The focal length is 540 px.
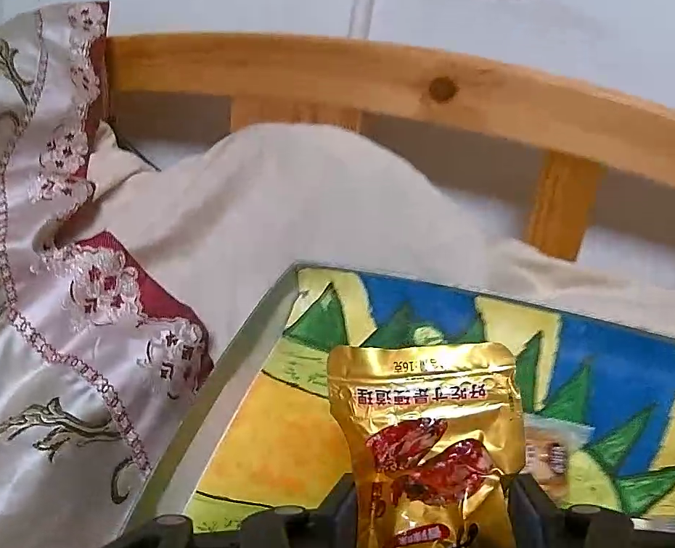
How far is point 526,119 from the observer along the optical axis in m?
0.361

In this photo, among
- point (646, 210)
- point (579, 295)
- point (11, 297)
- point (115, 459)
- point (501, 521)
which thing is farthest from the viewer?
point (646, 210)

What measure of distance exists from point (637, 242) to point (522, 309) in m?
0.148

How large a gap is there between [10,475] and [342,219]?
256mm

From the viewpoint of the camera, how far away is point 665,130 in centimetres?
32.2

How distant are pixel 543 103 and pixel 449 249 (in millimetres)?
129

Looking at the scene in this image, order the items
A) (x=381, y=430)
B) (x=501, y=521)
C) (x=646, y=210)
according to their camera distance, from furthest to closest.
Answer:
(x=646, y=210)
(x=381, y=430)
(x=501, y=521)

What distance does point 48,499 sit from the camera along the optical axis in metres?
0.211

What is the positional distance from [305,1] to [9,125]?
26.9 centimetres

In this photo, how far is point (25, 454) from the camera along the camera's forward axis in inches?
8.41

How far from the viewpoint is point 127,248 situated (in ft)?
1.044

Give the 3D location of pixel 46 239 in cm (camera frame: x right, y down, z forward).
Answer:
(-19.7, -3.0, 32.6)

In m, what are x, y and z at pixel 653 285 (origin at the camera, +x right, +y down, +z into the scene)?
(0.239, 0.003, 0.360)

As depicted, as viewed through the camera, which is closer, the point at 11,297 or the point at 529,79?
the point at 11,297

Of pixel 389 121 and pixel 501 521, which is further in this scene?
pixel 389 121

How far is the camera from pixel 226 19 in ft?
1.562

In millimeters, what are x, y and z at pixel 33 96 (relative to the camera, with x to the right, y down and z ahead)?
(-234, -140, 346)

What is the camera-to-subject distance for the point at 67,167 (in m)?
0.385

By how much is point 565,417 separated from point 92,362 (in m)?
0.267

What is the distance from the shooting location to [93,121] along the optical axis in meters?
0.414

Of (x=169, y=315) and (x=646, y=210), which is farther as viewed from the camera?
(x=646, y=210)

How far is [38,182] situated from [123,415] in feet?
0.643

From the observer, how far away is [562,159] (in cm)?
36.5
